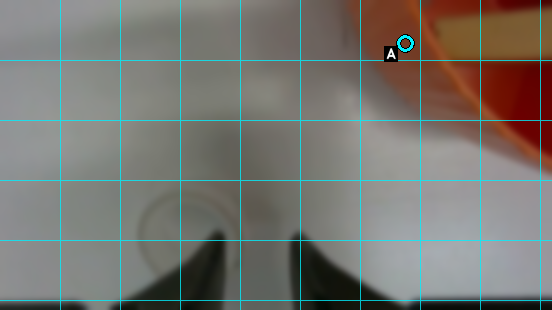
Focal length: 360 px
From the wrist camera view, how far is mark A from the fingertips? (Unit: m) around 0.094 m
